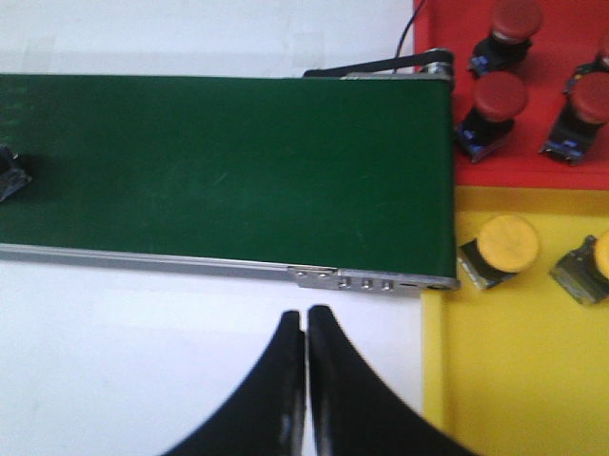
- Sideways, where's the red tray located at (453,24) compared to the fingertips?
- right 13.6 centimetres
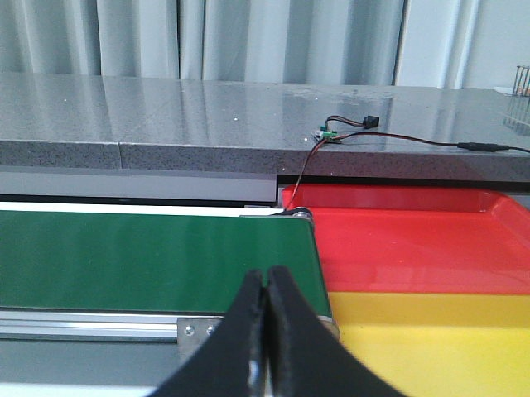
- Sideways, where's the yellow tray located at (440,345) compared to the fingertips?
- right 15.0 centimetres
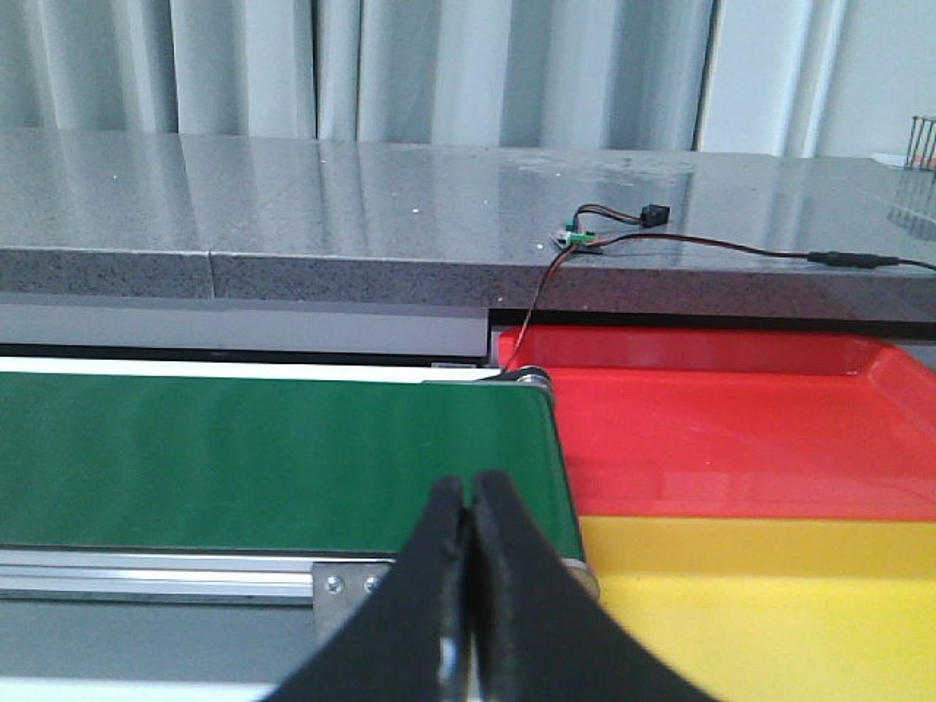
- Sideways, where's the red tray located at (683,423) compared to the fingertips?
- right 15.3 centimetres
